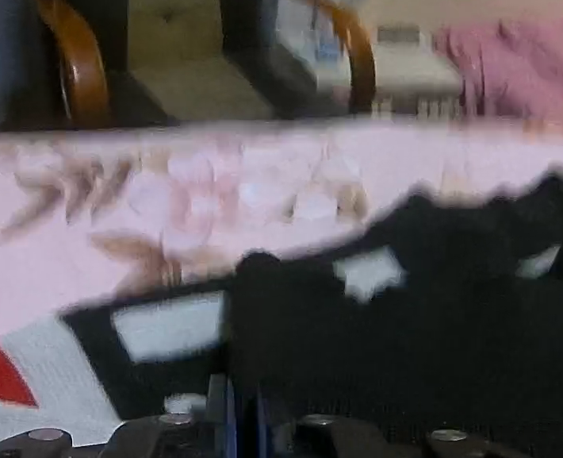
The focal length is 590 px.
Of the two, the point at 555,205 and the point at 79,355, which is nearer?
the point at 79,355

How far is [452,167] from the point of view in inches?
12.18

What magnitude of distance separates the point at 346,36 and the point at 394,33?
62.6 cm

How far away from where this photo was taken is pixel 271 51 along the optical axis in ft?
4.36

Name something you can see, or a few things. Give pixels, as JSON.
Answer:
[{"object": "sweater", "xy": [520, 359]}]

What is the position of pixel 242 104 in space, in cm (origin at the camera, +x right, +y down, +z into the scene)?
(-7.3, -23.6, 110.8)

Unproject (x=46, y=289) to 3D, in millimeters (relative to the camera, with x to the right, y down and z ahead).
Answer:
(-82, 21, 196)

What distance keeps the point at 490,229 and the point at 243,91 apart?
0.95 meters

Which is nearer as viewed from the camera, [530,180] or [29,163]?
[29,163]

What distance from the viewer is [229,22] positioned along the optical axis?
1240 millimetres

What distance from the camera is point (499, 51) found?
62.37 inches

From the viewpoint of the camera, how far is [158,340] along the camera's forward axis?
0.17 m

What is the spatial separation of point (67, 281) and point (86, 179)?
0.197ft

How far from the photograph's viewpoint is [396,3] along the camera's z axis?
5.306 feet

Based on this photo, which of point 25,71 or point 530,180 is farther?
point 25,71

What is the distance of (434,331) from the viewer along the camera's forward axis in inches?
6.89

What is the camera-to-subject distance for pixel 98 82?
2.678ft

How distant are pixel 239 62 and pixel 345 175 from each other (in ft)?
3.42
